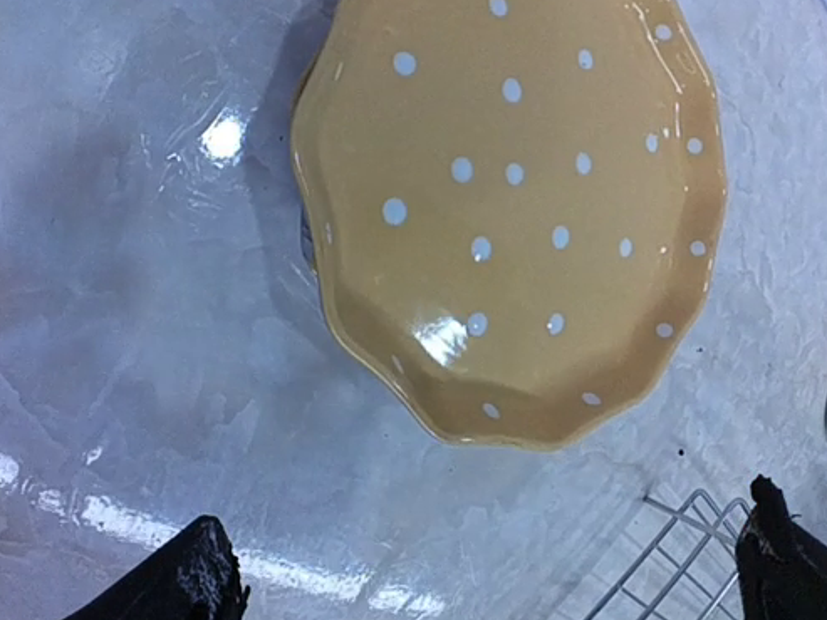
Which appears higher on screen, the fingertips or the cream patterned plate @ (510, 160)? the cream patterned plate @ (510, 160)
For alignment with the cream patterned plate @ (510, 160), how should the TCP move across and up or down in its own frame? right by 1.1 cm, up by 2.9 cm
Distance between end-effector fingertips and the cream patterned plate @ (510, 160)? 13.5 cm
